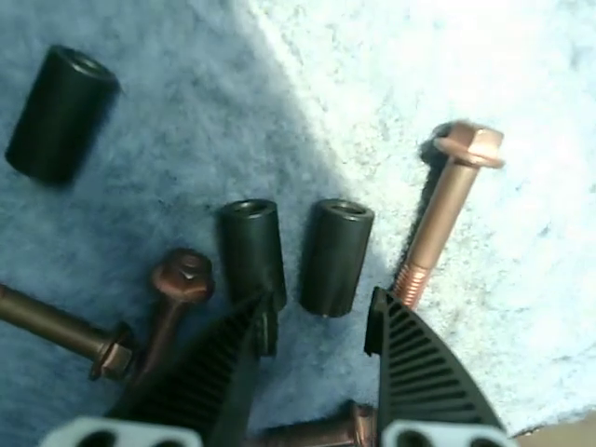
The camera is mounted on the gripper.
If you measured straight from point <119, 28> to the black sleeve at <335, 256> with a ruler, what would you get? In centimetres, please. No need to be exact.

That's roughly 9 centimetres.

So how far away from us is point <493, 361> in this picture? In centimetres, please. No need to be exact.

I'd say 16 centimetres.

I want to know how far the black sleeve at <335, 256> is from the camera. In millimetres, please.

I'd say 124 millimetres.

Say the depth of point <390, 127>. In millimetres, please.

It's 126 millimetres away.

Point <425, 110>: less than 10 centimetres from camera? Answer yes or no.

no

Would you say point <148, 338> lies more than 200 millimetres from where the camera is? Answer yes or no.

no

